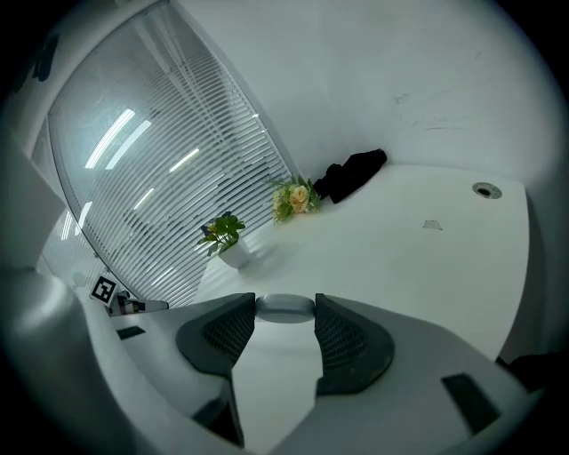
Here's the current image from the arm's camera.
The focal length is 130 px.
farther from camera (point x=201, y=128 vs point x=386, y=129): point x=201, y=128
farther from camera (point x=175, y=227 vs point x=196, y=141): point x=175, y=227
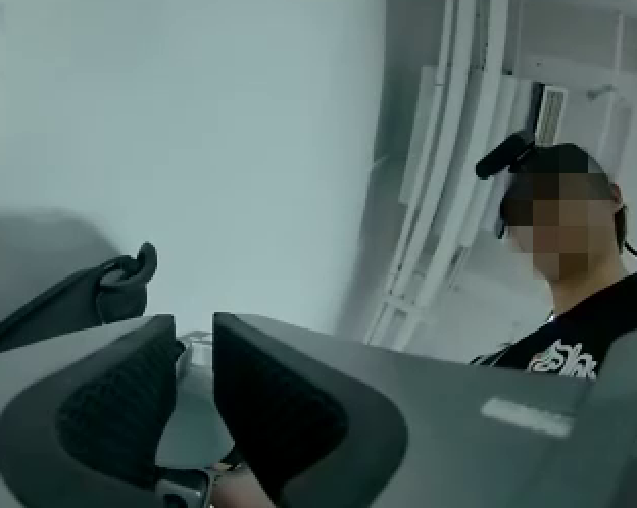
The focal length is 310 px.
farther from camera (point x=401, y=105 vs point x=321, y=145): point x=401, y=105
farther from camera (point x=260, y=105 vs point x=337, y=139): point x=337, y=139
